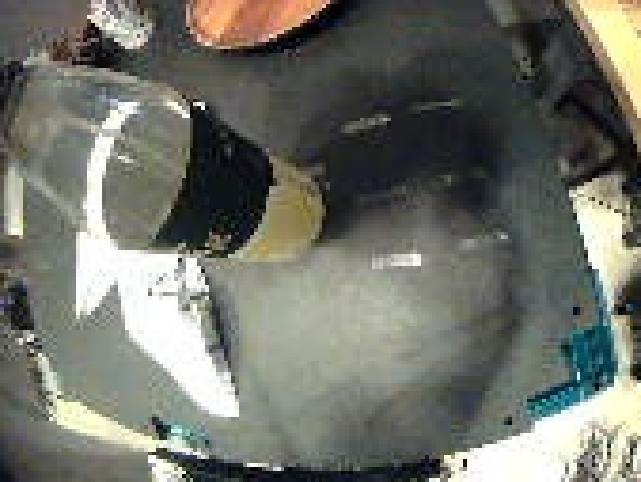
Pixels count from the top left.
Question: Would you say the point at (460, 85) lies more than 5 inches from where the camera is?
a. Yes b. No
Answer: a.

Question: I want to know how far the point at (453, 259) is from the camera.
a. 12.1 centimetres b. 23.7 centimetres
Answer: b.

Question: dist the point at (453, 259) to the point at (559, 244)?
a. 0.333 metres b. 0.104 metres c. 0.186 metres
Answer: b.

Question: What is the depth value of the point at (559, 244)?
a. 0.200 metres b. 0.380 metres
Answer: a.

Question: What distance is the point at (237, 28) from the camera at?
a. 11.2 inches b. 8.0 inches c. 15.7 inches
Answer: a.

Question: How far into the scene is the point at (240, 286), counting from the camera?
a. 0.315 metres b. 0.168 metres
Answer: a.

